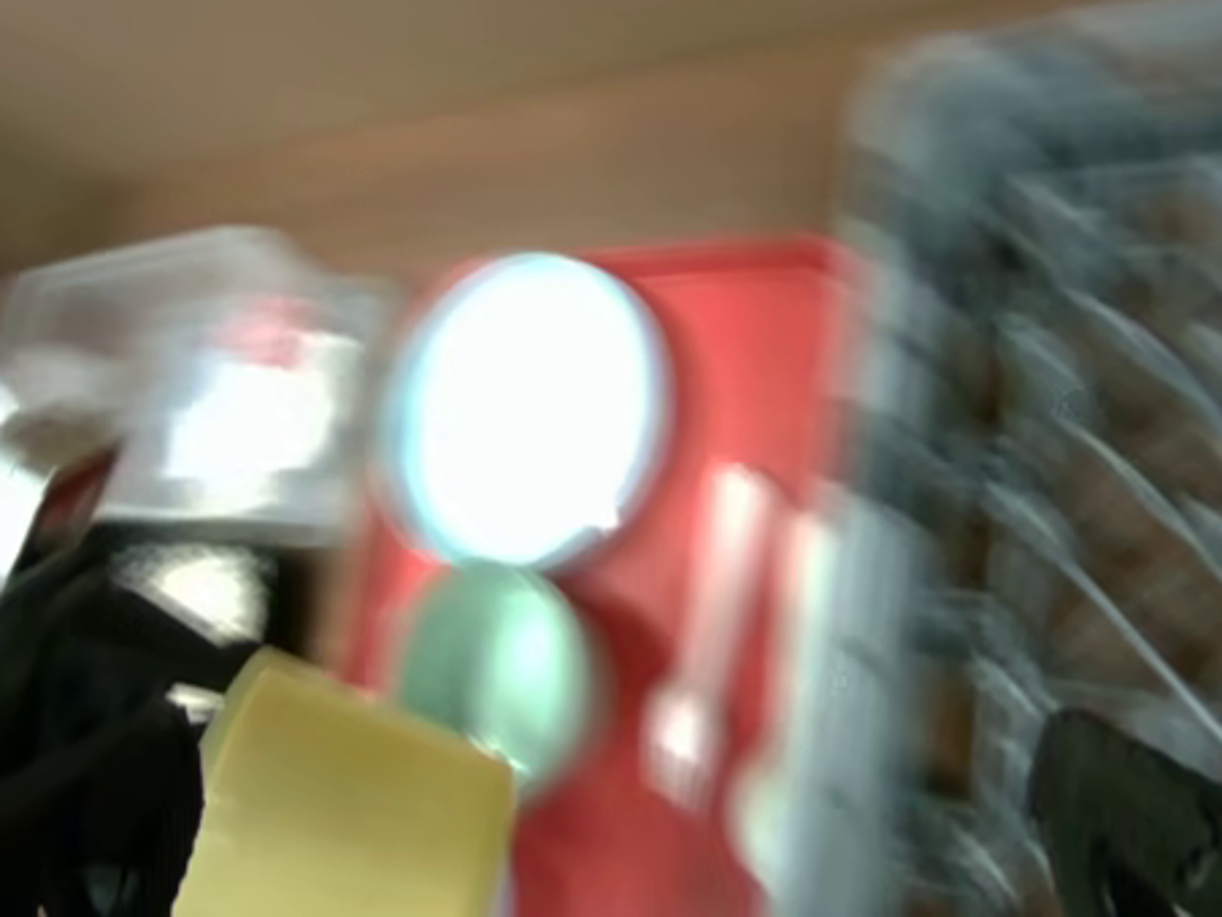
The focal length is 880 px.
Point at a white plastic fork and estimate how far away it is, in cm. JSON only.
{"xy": [688, 699], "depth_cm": 40.7}
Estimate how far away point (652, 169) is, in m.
0.509
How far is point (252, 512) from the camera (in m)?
0.575
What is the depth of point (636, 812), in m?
0.409
